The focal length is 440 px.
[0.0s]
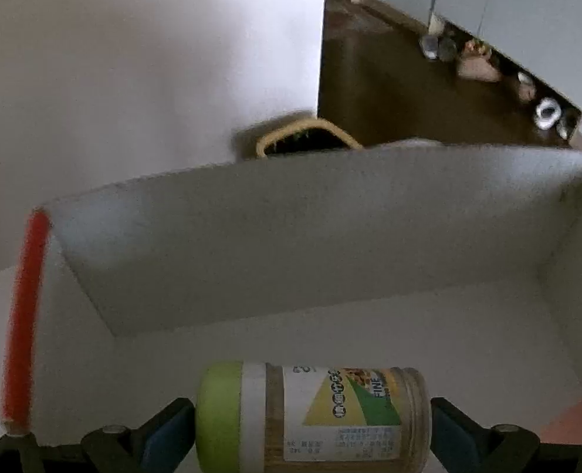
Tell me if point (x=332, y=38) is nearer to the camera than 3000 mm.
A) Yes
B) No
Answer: A
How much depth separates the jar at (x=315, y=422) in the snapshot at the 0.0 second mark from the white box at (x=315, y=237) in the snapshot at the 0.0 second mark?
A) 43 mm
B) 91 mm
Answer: B
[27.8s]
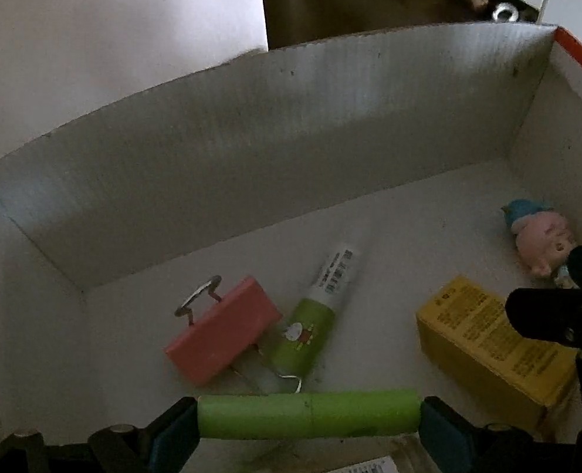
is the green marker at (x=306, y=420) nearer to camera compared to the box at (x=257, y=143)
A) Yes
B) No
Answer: A
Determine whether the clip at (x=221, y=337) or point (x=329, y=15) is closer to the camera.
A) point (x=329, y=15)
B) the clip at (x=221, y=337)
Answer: B
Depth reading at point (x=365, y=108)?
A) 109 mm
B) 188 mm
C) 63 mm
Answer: B
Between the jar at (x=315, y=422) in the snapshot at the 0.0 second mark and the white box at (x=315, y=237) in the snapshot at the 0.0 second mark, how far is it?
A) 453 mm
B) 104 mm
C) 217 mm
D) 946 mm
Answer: B
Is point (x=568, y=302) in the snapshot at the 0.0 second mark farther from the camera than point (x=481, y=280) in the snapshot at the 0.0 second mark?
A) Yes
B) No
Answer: B
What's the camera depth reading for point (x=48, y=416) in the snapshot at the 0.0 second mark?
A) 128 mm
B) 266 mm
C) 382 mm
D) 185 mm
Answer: A
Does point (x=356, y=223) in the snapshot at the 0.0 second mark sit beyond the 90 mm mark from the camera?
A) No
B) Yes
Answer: B
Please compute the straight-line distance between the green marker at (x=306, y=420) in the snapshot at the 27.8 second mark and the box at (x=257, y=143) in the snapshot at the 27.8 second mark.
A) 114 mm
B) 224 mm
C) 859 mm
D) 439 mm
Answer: A
